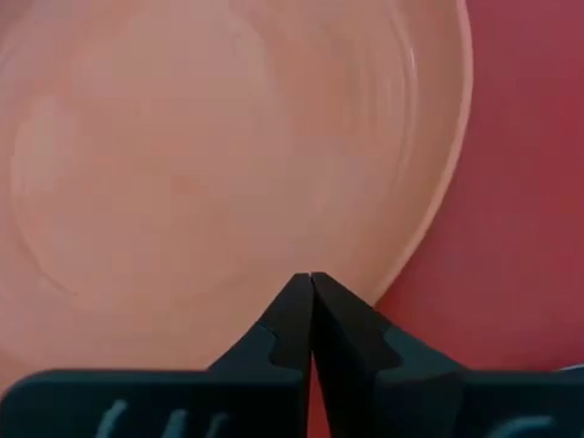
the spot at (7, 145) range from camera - 17.7 centimeters
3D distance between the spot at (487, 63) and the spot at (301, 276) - 12.2 centimeters
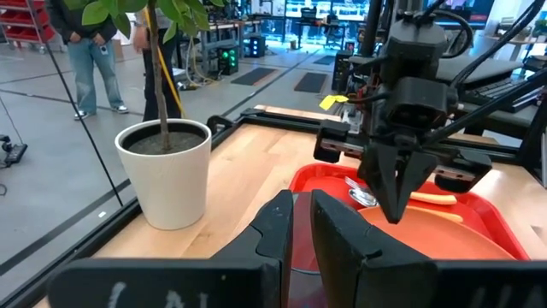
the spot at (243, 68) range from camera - 539.0 centimeters
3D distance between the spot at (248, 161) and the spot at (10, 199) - 199.9 centimeters
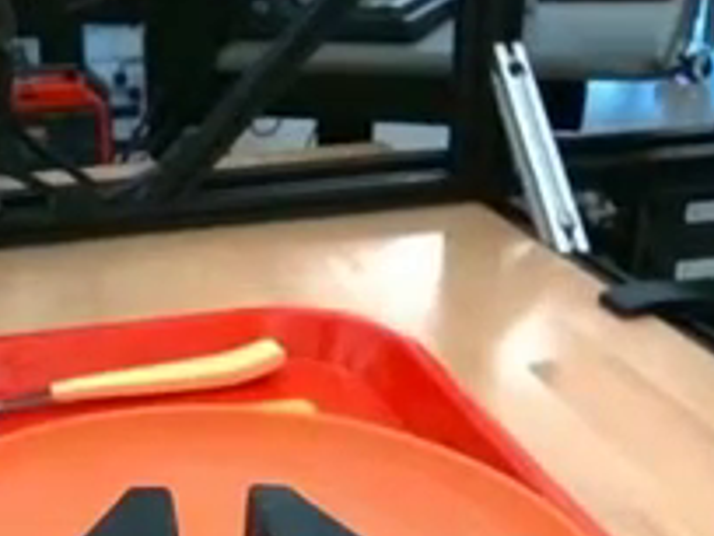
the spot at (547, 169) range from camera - 76.2 centimeters
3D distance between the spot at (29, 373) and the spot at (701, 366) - 32.1 centimeters
